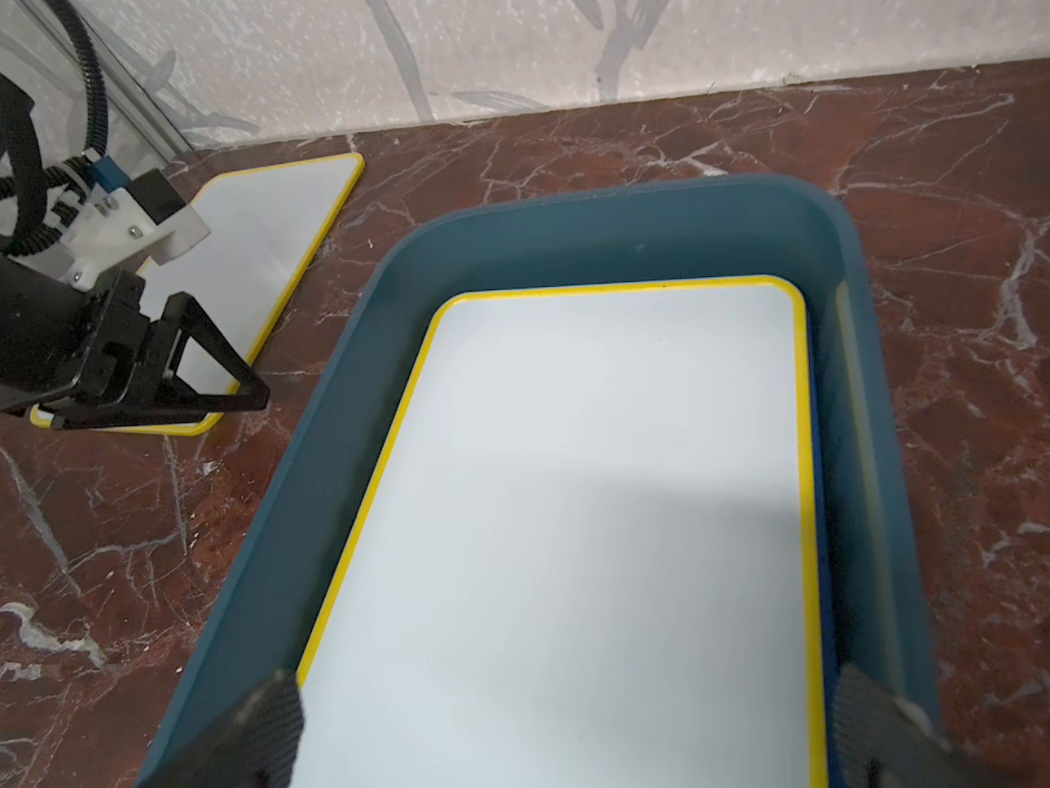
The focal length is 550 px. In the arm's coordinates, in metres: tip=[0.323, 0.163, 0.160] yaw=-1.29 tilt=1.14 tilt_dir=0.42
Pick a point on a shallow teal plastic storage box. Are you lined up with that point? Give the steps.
Shallow teal plastic storage box: pixel (748, 223)
Where the gripper would land if lowered straight down: (670, 772)
Gap right in the image ≈ 0.068 m
Gap up in the image ≈ 0.218 m
Image right, in the arm's axes = (cos(yaw), sin(yaw)) = (cos(-1.29), sin(-1.29)) = (0.277, -0.961)
Image up, in the arm's axes = (-sin(yaw), cos(yaw)) = (0.961, 0.277)
Move = gap right × image right + gap up × image up = 0.068 × (0.277, -0.961) + 0.218 × (0.961, 0.277) = (0.228, -0.005) m
Goal = tip + move = (0.323, 0.163) + (0.228, -0.005) = (0.551, 0.158) m
Distance to move = √(0.228² + (-0.005)²) = 0.228 m
Lined up (within 0.02 m)? 0.228 ≥ 0.02, so no
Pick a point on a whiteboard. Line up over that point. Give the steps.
Whiteboard: pixel (563, 664)
Where the gripper would land if lowered straight down: (670, 772)
Gap right in the image ≈ -0.039 m
Gap up in the image ≈ 0.034 m
Image right, in the arm's axes = (cos(yaw), sin(yaw)) = (cos(-1.29), sin(-1.29)) = (0.277, -0.961)
Image up, in the arm's axes = (-sin(yaw), cos(yaw)) = (0.961, 0.277)
Move = gap right × image right + gap up × image up = -0.039 × (0.277, -0.961) + 0.034 × (0.961, 0.277) = (0.022, 0.047) m
Goal = tip + move = (0.323, 0.163) + (0.022, 0.047) = (0.345, 0.210) m
Distance to move = √(0.022² + 0.047²) = 0.052 m
Lined up to begin with (within 0.02 m)? 0.052 ≥ 0.02, so no
